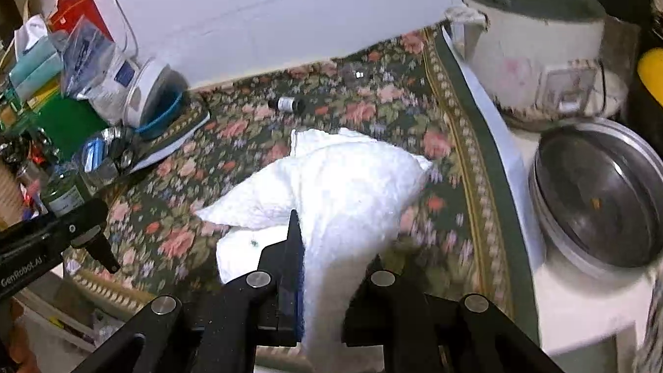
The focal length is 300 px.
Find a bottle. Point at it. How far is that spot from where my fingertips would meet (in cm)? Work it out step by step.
Where the fingertips would meet: at (316, 228), depth ≈ 12.9 cm
Bottle: at (285, 103), depth ≈ 55.9 cm
Forward = object depth - fingertip depth = 55.9 - 12.9 = 43.0 cm
Right of the fingertips ≈ -5.5 cm
Down from the fingertips ≈ -11.5 cm
Distance = √(forward² + right² + down²) = √(43.0² + (-5.5)² + (-11.5)²) = 44.8 cm
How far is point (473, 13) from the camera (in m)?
0.324
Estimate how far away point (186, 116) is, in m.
0.660
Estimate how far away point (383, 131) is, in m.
0.458
